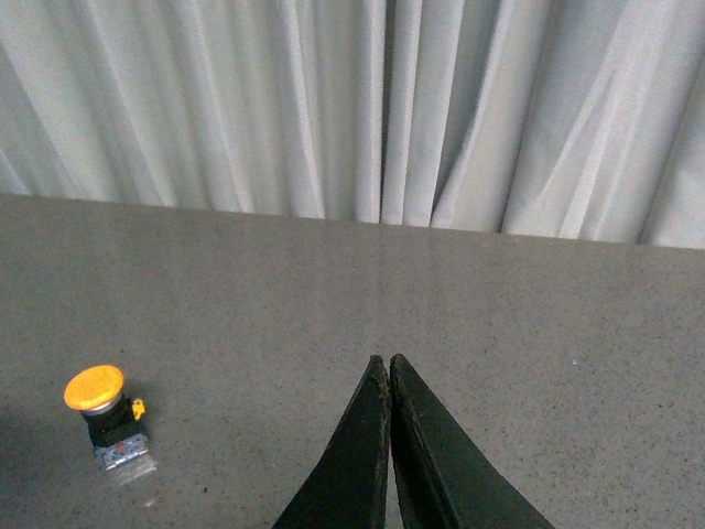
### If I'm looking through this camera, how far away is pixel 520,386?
around 38.3 cm

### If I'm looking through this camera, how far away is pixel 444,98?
around 51.0 cm

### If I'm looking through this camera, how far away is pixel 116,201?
around 76.7 cm

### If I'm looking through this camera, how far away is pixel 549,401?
around 36.8 cm

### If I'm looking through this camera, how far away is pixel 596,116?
around 48.2 cm

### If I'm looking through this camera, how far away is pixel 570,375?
around 39.2 cm

